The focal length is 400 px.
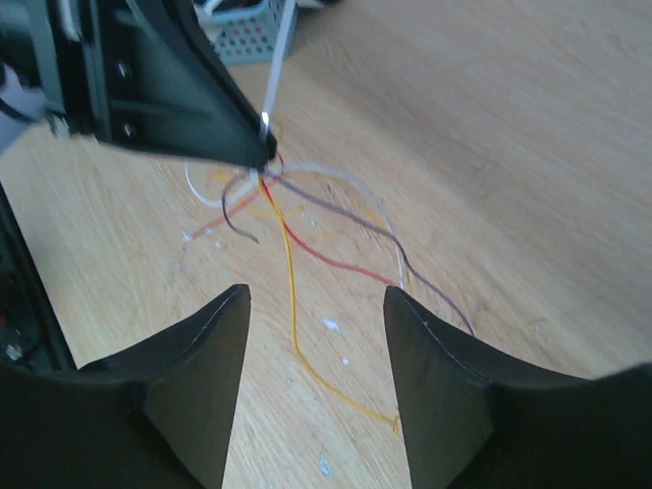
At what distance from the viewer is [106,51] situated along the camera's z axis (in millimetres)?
179

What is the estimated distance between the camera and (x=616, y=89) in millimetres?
357

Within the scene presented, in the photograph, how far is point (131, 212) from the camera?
49.5 cm

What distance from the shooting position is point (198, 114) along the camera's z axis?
19.7 cm

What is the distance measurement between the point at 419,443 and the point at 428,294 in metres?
0.258

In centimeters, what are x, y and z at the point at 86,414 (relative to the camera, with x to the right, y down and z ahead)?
(-2.9, 2.0, 4.8)

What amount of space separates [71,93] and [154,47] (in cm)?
4.6

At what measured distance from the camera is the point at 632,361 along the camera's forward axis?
0.936 ft

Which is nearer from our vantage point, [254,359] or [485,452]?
[485,452]

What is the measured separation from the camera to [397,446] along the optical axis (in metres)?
0.314

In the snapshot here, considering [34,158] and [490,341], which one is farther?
[34,158]

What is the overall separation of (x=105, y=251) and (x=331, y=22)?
0.400 meters

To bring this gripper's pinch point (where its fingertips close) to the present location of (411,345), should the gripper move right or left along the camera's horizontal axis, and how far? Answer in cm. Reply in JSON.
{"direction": "right", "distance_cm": 2.8}

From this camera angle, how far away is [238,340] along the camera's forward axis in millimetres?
128

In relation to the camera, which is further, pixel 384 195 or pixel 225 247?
pixel 225 247

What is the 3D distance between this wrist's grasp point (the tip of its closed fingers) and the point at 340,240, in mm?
246

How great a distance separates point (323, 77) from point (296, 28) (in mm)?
101

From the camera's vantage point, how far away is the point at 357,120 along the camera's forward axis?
1.432ft

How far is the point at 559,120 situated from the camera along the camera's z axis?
14.33 inches

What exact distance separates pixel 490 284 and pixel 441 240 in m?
0.057

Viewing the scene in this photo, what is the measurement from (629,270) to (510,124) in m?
0.163

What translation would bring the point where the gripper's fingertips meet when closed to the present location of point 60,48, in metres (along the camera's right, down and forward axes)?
(-0.113, -0.106, 0.026)

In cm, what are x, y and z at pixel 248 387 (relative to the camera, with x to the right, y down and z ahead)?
(-7.4, 13.1, 37.0)

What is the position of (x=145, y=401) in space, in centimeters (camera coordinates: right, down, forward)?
(-2.8, 2.4, 6.1)

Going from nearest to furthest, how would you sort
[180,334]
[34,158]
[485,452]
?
[485,452] → [180,334] → [34,158]

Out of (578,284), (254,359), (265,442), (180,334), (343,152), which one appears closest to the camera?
(180,334)

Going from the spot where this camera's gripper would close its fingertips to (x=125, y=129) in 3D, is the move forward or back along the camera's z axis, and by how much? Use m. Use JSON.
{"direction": "forward", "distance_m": 0.055}
